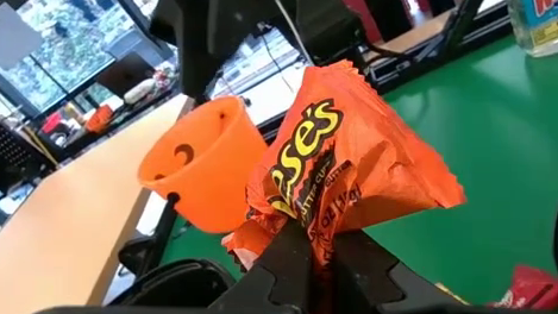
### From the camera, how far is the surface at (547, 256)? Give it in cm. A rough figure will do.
Looks like 29 cm.

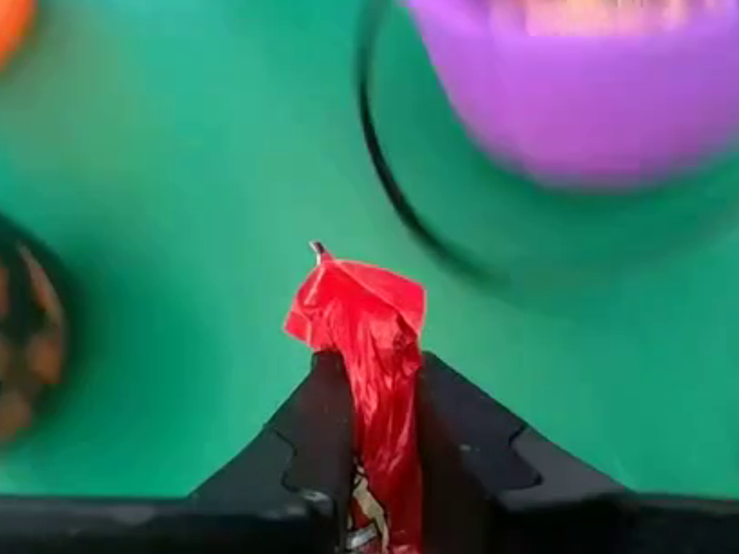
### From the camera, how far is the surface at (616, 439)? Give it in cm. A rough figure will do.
Looks like 26 cm.

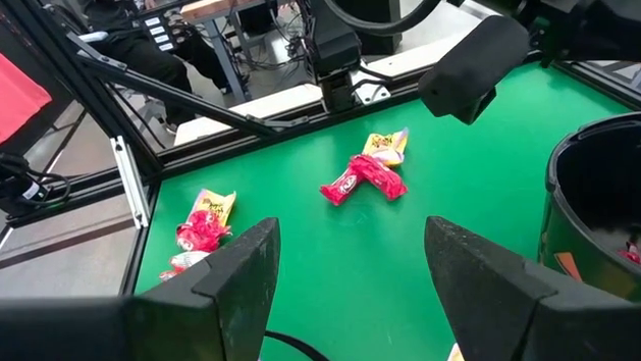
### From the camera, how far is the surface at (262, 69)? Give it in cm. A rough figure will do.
Looks like 267 cm.

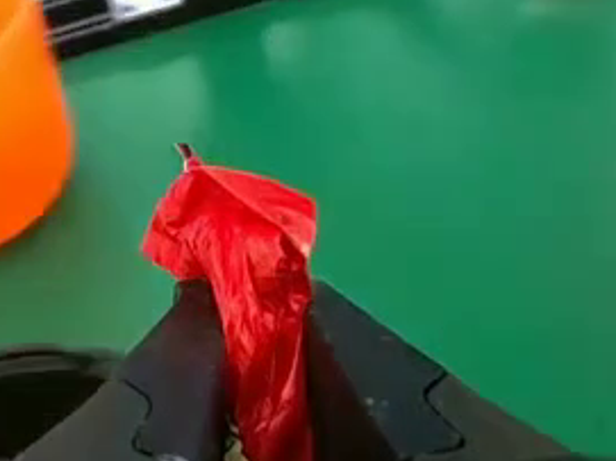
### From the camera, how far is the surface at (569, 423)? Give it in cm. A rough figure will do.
Looks like 34 cm.

